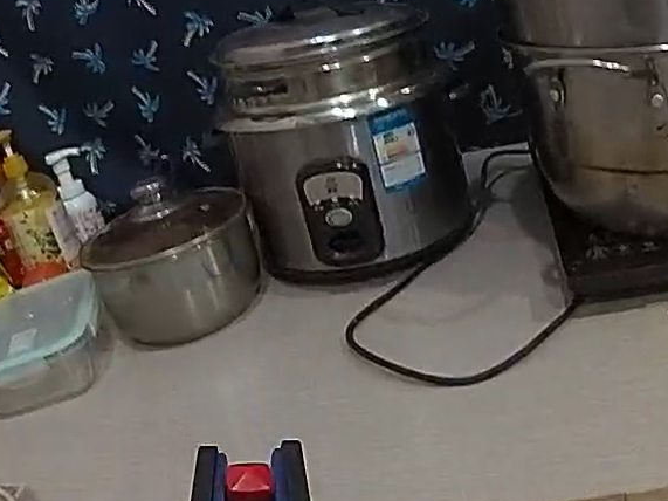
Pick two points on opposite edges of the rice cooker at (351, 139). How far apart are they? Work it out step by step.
True size ≈ 22.2 cm
Edge pixels: (236, 172), (448, 113)
Size in pixels = sqrt((448 - 236)^2 + (172 - 113)^2) = 220 px
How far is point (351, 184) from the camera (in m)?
0.672
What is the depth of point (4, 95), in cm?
106.0
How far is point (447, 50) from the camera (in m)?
0.874
